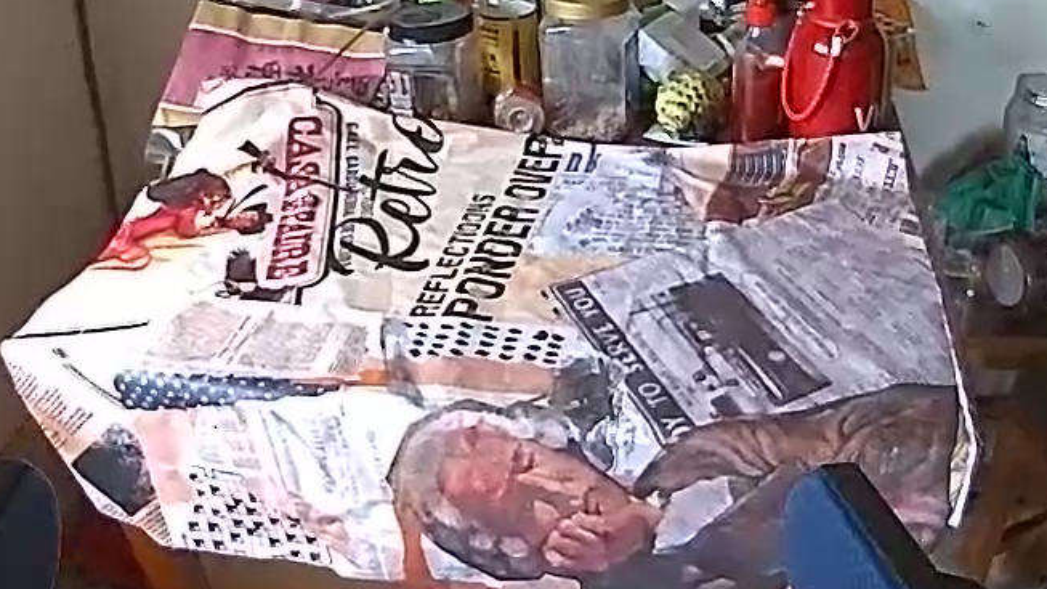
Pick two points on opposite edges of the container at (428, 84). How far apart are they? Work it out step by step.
Real span ≈ 12.1 cm
Edges: (434, 2), (434, 119)
Span in the image = 119 − 2 = 117 px
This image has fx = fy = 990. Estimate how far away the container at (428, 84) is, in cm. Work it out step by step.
Distance from the camera = focal length × real span ÷ span in the image = 990 × 12.1 ÷ 117 = 102.4 cm
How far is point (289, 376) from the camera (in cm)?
72.8
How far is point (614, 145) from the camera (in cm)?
99.2
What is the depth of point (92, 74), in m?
1.525
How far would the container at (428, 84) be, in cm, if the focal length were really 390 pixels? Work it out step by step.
Distance from the camera = focal length × real span ÷ span in the image = 390 × 12.1 ÷ 117 = 40.3 cm
